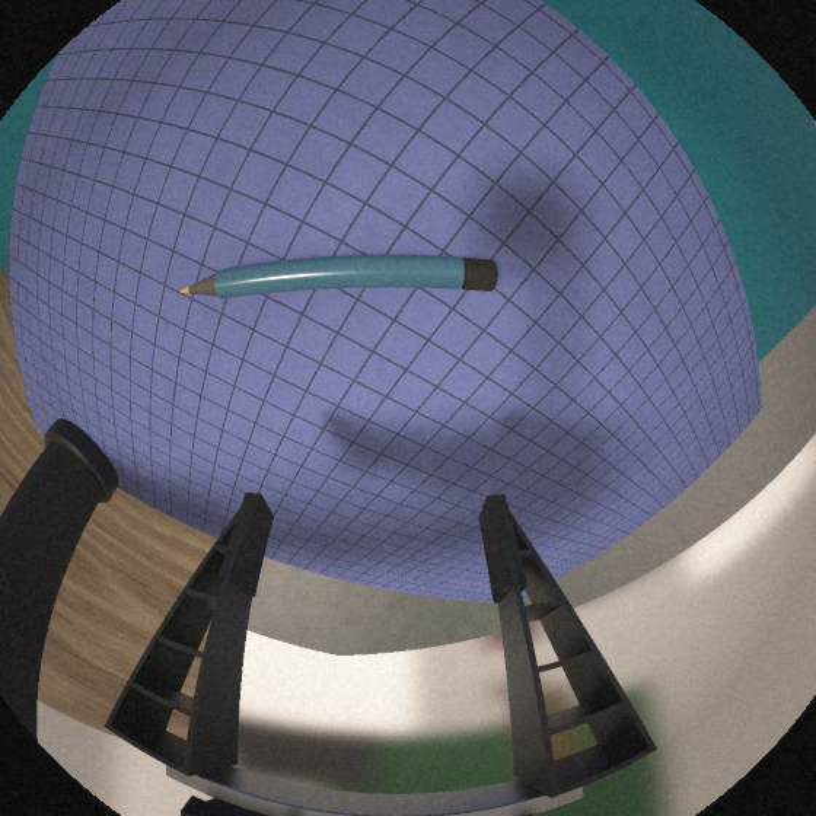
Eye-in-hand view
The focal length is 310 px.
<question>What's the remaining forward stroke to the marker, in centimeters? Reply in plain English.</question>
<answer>Approximately 4.9 centimeters.</answer>
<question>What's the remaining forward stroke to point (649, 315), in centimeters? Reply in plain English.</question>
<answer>Approximately 6.4 centimeters.</answer>
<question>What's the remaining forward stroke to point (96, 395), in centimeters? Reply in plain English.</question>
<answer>Approximately 5.7 centimeters.</answer>
